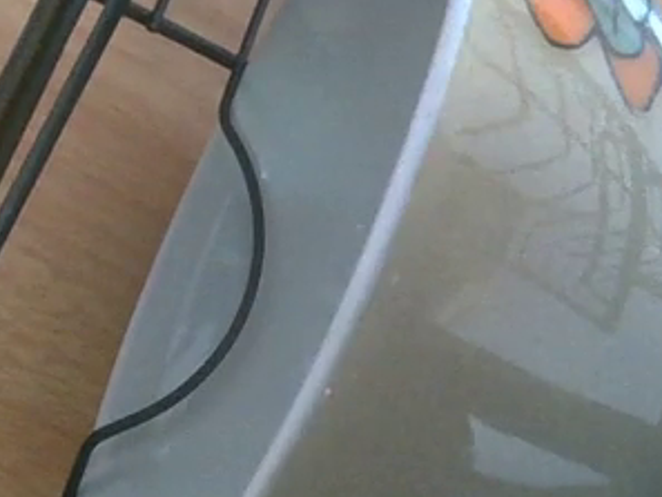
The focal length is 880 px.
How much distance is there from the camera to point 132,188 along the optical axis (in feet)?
0.582

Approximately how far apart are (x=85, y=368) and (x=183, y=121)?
0.178 feet

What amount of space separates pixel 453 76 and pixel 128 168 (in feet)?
0.391

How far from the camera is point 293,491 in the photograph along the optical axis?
0.240ft

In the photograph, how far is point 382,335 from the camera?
7.1cm

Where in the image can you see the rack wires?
[27,157]

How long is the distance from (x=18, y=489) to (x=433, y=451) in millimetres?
108

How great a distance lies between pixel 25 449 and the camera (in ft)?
0.528

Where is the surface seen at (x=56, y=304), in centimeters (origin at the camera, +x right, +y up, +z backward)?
(-5.2, -1.1, -16.7)

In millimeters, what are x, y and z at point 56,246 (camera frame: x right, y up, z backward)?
(-53, 1, -169)

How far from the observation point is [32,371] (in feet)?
0.537

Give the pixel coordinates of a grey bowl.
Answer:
(518, 268)

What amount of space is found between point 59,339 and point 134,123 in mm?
46

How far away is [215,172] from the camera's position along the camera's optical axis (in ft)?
0.566

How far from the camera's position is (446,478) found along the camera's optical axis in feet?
0.259

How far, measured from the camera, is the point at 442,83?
0.069m
